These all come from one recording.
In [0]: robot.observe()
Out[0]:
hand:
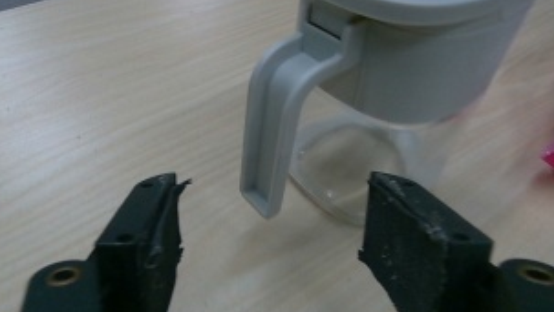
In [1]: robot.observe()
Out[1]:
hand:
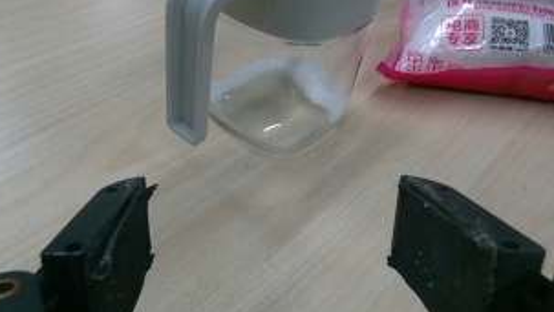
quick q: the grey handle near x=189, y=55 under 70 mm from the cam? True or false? False.
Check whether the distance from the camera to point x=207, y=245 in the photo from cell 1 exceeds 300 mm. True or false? False.
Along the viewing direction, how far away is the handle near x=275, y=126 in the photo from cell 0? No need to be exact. Roughly 152 mm.
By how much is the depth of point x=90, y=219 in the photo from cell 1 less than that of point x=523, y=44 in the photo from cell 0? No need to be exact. 281 mm.
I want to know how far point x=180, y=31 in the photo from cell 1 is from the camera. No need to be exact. Roughly 155 mm.
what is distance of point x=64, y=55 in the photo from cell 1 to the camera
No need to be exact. Roughly 264 mm.
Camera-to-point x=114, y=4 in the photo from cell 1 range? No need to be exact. Roughly 327 mm.
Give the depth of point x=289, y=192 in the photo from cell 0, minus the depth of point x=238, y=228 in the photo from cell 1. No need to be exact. 34 mm.
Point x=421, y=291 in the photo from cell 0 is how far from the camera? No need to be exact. Roughly 80 mm.
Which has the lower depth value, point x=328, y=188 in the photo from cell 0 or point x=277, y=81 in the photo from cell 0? Point x=277, y=81 in the photo from cell 0.
